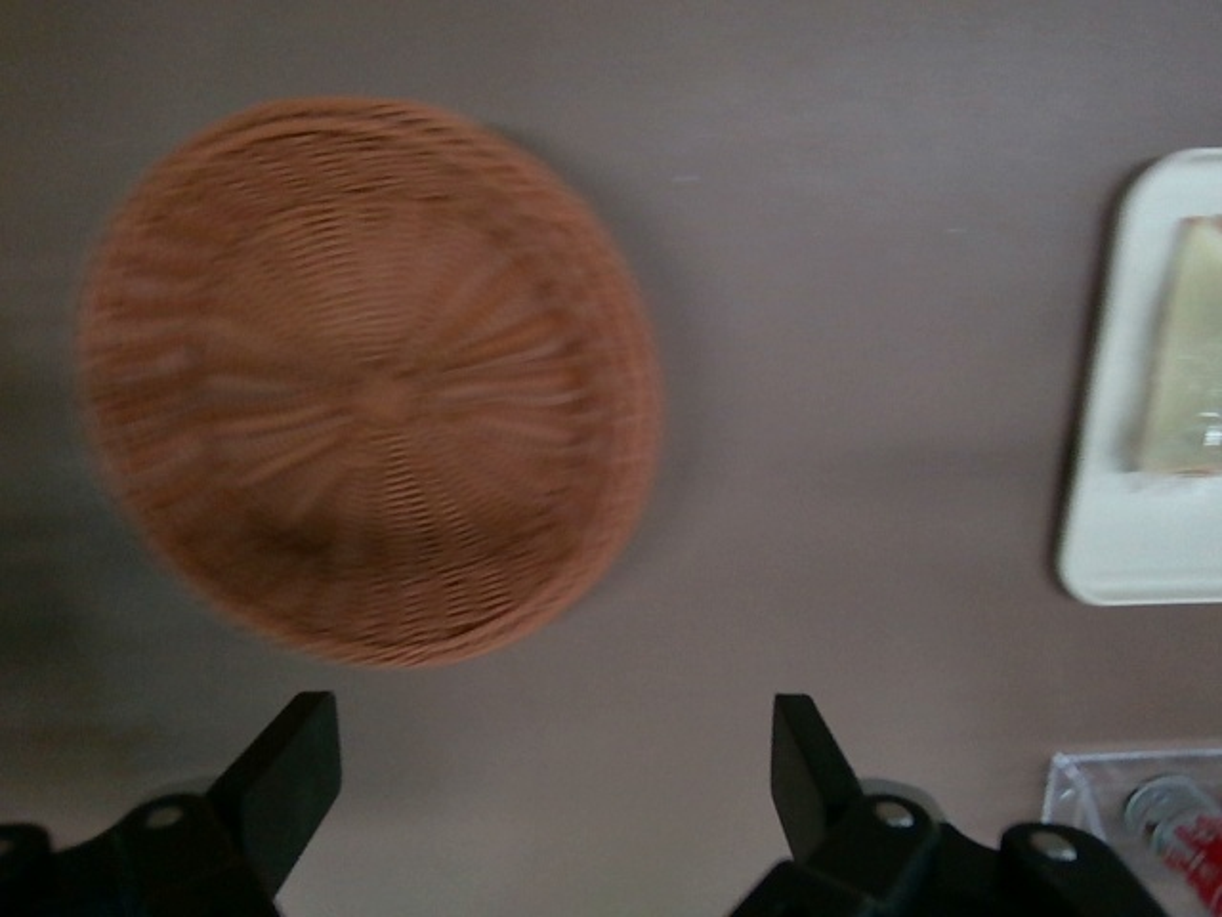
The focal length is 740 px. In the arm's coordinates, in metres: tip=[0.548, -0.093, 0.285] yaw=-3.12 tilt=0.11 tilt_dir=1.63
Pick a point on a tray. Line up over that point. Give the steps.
Tray: at (1125, 545)
Spot straight below the gripper: (589, 436)
Error right in the picture ≈ 0.332 m
Error up in the picture ≈ -0.079 m
Picture right, in the arm's axes = (cos(yaw), sin(yaw)) = (cos(-3.12), sin(-3.12)) = (-1.000, -0.022)
Picture up, in the arm's axes = (-sin(yaw), cos(yaw)) = (0.022, -1.000)
Move = error right × picture right + error up × picture up = 0.332 × (-1.000, -0.022) + (-0.079) × (0.022, -1.000) = (-0.334, 0.072) m
New position = tip + move = (0.548, -0.093) + (-0.334, 0.072) = (0.214, -0.021) m
Distance to move = √((-0.334)² + 0.072²) = 0.342 m
Lined up before moving (within 0.02 m)? 0.342 ≥ 0.02, so no
